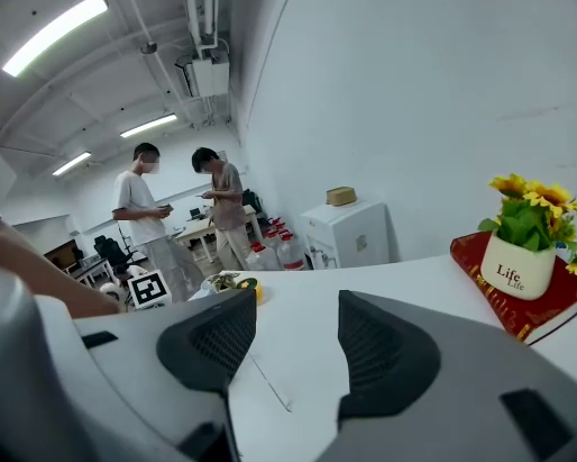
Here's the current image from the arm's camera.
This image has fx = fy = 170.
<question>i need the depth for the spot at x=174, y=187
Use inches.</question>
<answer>169.4 in.</answer>
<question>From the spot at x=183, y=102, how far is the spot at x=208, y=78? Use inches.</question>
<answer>52.7 in.</answer>
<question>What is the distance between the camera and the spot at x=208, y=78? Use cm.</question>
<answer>201.1 cm.</answer>
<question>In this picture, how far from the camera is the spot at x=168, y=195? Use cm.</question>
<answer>428.6 cm.</answer>
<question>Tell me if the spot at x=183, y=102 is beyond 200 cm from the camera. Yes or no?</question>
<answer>Yes.</answer>
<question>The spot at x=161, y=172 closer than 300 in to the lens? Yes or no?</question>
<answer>Yes.</answer>
